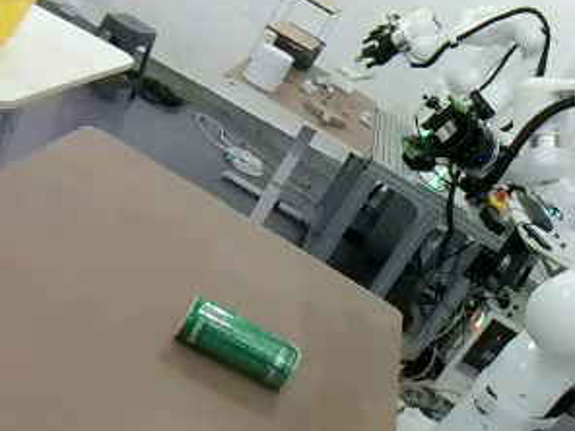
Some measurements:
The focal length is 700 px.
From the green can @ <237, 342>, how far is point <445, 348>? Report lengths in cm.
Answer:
Approximately 225.9 centimetres.
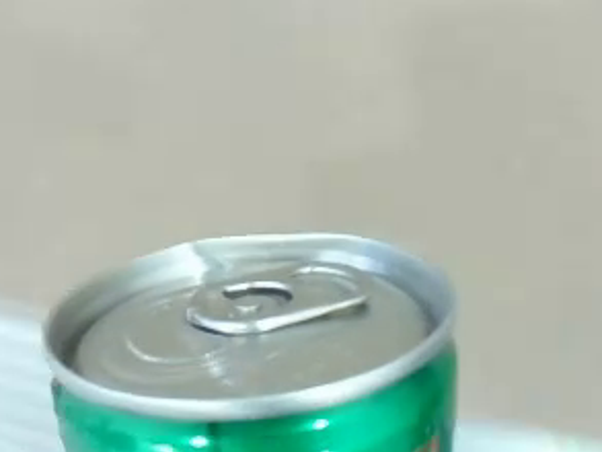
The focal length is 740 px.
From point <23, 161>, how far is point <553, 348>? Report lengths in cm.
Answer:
Approximately 23.4 centimetres.
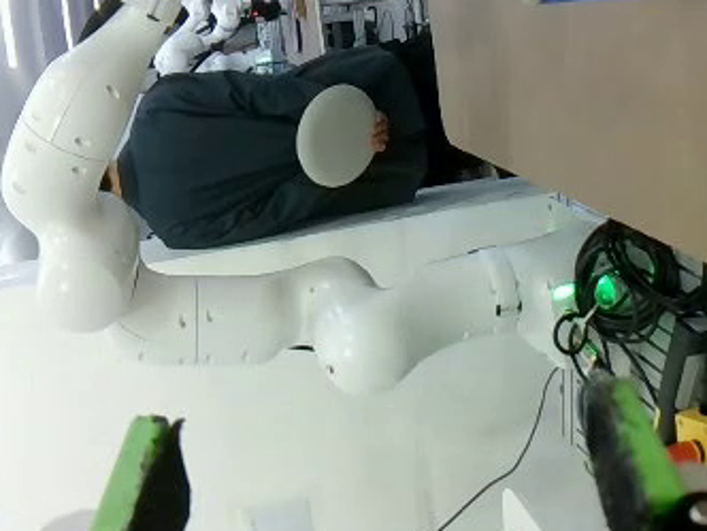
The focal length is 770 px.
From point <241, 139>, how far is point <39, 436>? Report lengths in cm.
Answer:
Approximately 92.8 centimetres.
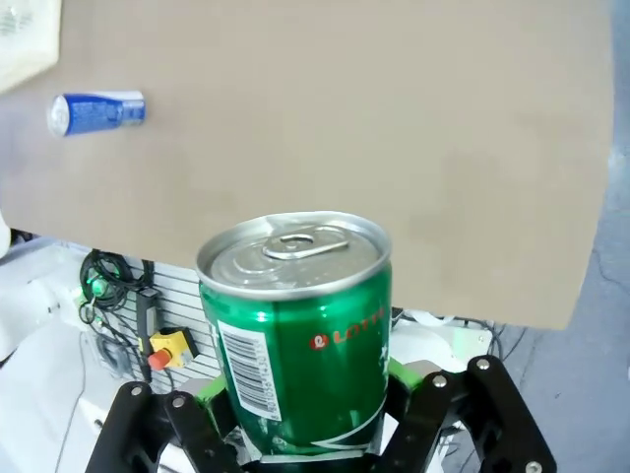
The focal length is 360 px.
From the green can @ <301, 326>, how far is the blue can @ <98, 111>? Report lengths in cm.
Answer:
Approximately 41.3 centimetres.
